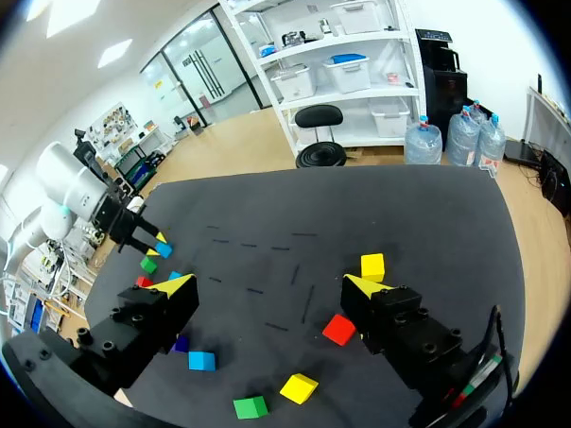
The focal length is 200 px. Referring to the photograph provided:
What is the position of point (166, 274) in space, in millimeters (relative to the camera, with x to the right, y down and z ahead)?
(-276, 145, 394)

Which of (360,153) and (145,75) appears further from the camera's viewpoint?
(145,75)

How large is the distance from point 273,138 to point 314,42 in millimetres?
1462

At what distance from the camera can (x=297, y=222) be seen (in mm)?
368

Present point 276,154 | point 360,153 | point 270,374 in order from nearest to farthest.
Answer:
1. point 270,374
2. point 360,153
3. point 276,154

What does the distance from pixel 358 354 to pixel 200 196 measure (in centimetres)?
55.4

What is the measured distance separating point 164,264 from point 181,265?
0.227ft

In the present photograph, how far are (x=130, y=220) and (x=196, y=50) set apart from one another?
12.873ft

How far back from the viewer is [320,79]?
4.794 ft

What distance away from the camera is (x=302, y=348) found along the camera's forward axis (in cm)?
22.2

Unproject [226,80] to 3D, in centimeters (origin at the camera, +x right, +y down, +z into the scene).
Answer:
(-105.7, -244.1, 294.8)

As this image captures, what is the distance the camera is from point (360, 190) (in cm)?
36.3

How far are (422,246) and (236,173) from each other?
6.841 ft

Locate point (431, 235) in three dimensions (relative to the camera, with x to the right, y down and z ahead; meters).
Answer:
(0.230, 0.036, 0.252)

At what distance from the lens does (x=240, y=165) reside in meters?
2.208

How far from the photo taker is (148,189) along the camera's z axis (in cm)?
306.3

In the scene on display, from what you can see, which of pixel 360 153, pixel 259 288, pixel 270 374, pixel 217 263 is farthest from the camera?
pixel 360 153

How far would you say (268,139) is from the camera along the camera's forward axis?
2393 millimetres

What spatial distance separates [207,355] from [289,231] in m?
0.256

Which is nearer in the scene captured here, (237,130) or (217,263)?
(217,263)

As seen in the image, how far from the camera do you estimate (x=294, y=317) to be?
0.255 meters

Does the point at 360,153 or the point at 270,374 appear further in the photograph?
the point at 360,153

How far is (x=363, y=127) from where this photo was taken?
5.032ft
